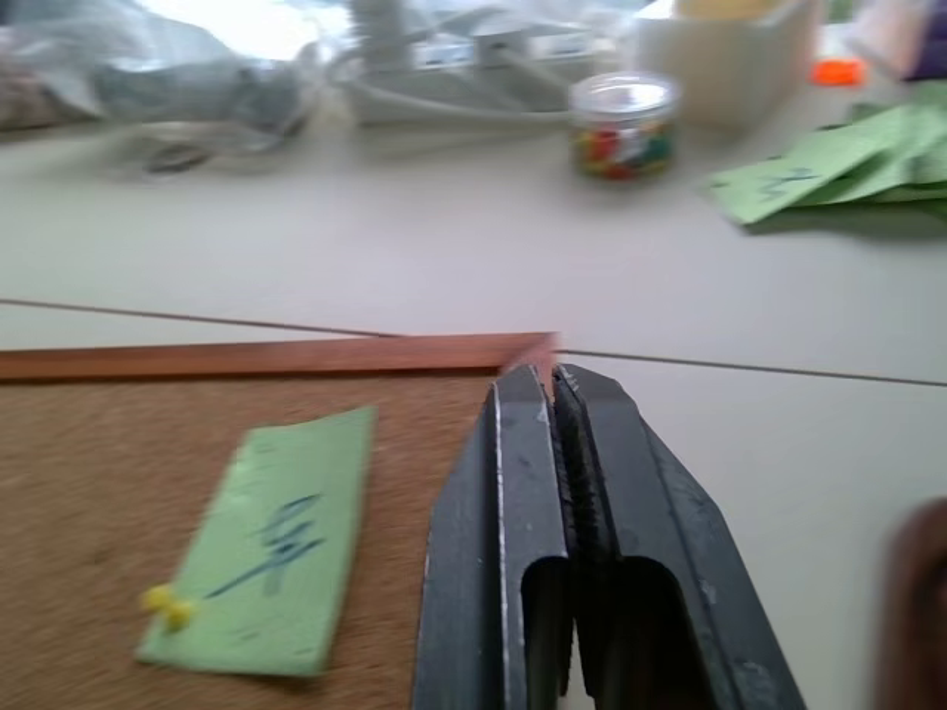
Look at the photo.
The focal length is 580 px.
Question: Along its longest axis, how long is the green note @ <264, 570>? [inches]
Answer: 3.1 in

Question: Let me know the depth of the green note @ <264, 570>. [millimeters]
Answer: 165 mm

